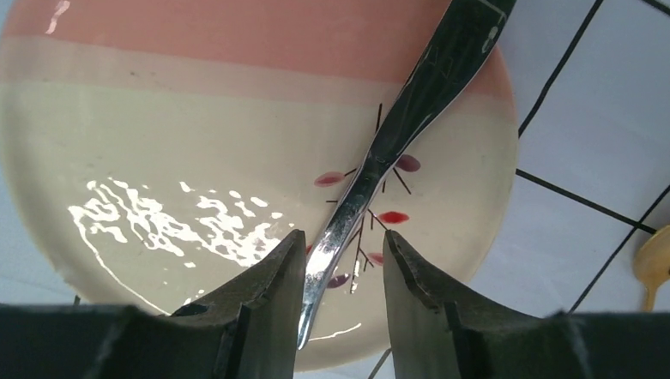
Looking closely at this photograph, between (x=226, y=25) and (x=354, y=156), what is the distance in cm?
7.1

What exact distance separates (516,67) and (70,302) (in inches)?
9.55

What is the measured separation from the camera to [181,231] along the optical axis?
6.75 inches

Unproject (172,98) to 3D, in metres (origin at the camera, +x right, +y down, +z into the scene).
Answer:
(-0.065, -0.036, 0.150)

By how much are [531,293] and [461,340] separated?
174 mm

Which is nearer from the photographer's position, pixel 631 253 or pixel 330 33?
pixel 330 33

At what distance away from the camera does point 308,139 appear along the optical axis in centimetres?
15.7

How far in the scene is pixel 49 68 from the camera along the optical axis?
0.144 meters

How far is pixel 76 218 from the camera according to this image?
168 mm

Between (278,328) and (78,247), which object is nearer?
(278,328)

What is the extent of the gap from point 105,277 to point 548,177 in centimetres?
21.5

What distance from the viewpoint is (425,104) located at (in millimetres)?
142

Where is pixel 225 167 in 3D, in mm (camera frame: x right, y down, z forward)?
(-47, -9, 161)

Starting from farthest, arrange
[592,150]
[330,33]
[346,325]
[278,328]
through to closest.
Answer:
1. [346,325]
2. [592,150]
3. [330,33]
4. [278,328]

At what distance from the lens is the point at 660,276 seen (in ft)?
0.579

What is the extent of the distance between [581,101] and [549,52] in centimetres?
2.7

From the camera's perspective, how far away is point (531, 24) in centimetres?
14.6

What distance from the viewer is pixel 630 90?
0.156 meters

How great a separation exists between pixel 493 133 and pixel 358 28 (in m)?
0.070

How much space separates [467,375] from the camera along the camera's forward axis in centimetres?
5.2

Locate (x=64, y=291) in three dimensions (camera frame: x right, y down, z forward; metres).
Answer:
(-0.137, 0.052, 0.191)

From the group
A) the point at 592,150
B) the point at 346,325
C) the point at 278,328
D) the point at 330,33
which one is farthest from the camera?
the point at 346,325
